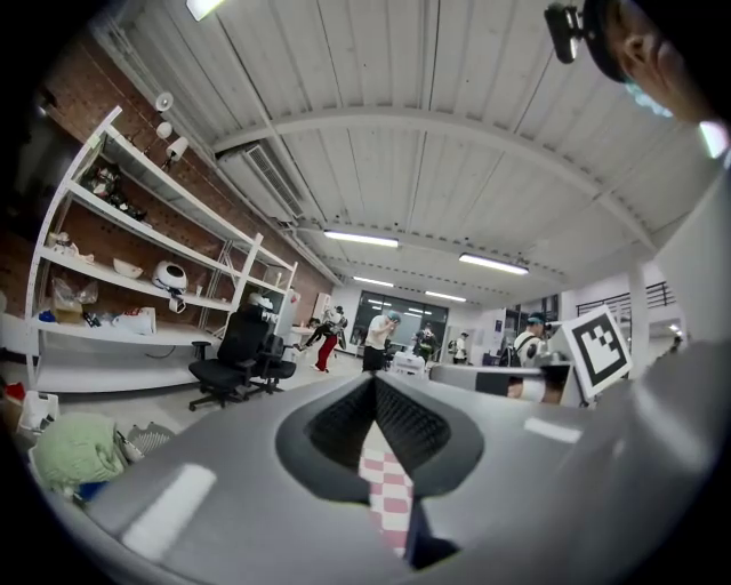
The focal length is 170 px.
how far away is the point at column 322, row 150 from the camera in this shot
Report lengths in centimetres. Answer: Maybe 153.0 centimetres.
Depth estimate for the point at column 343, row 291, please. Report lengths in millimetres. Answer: 5499 millimetres, roughly.
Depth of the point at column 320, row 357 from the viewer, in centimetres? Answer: About 354.3 centimetres from the camera.
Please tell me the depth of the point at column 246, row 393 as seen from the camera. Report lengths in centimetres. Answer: Estimated at 156.4 centimetres.
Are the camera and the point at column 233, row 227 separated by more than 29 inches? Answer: yes
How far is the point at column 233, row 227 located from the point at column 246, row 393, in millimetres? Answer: Just about 1872 millimetres.
